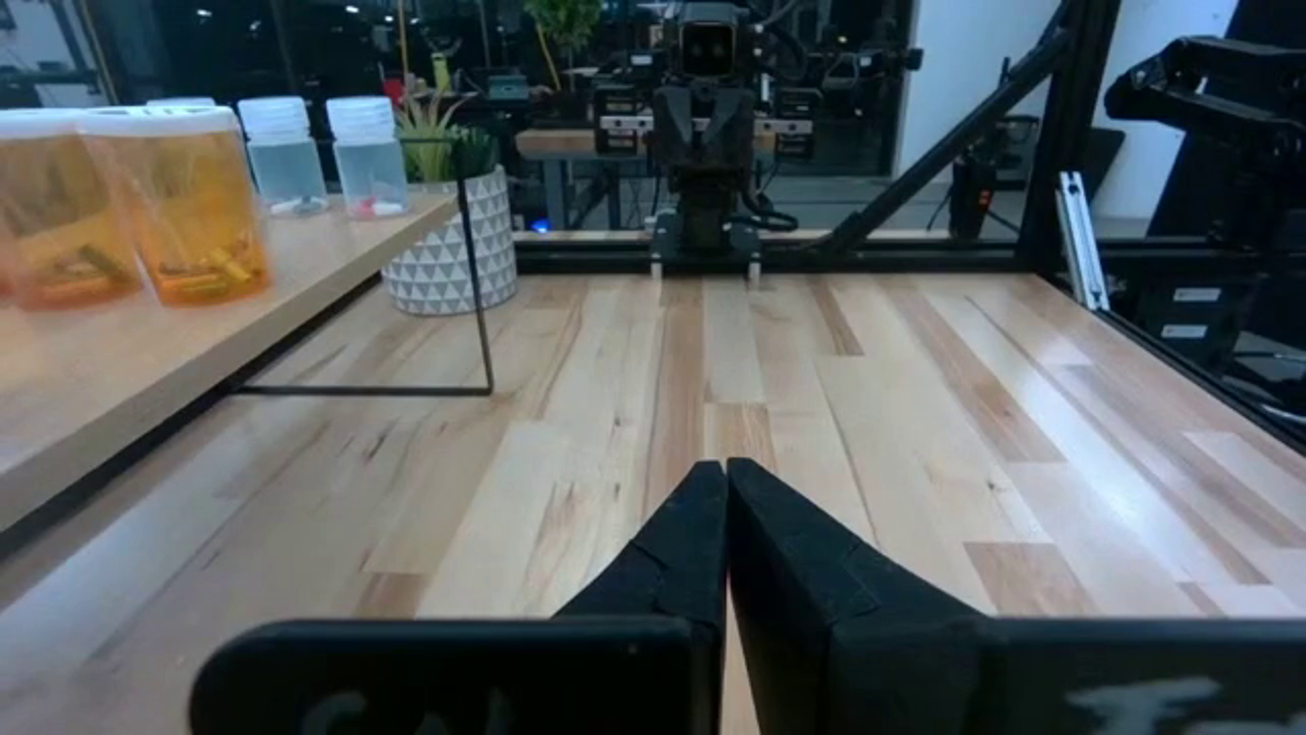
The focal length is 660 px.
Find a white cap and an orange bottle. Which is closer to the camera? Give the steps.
White cap: pixel (360, 115), depth ≈ 35.0 cm
Orange bottle: pixel (166, 150), depth ≈ 21.8 cm
Depths: 21.8 < 35.0
Answer: orange bottle
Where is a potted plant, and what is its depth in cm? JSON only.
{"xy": [429, 274], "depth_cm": 61.9}
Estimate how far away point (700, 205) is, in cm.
71.2
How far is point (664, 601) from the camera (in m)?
0.061
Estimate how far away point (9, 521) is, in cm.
14.8
